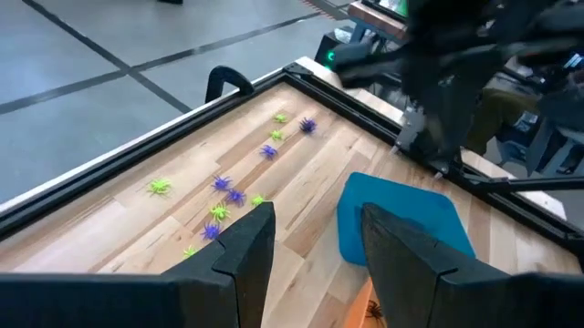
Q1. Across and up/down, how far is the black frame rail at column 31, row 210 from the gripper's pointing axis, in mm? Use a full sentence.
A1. Move the gripper 305 mm to the left and 102 mm down.

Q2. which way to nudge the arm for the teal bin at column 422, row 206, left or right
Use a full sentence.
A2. The teal bin at column 422, row 206 lies to the gripper's right.

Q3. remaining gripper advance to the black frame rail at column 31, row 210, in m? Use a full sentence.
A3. The fingertips would draw level with the black frame rail at column 31, row 210 after a forward move of 0.193 m.

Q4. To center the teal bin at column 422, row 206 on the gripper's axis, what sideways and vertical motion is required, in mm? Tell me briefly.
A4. It's 205 mm to the right and 177 mm down.

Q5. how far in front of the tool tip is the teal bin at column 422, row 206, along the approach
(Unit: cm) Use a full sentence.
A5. For the fingertips to be even with the teal bin at column 422, row 206, the arm must advance 34.7 cm.

